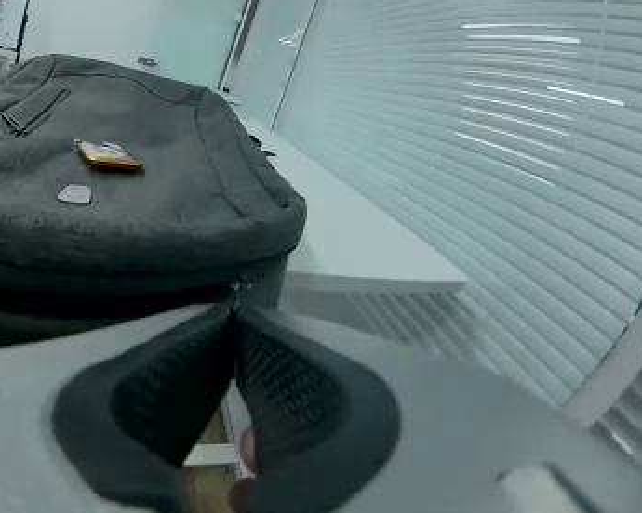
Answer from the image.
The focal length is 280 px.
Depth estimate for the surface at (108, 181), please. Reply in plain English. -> In this image, the depth of the surface at (108, 181) is roughly 148 millimetres.
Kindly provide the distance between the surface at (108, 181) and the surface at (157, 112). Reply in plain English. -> The distance separating the surface at (108, 181) and the surface at (157, 112) is roughly 189 millimetres.
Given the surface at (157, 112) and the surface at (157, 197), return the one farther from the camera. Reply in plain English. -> Between the surface at (157, 112) and the surface at (157, 197), the object deeper in the scene is the surface at (157, 112).
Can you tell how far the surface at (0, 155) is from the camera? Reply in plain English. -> From the viewpoint of this photo, the surface at (0, 155) is 94 millimetres away.
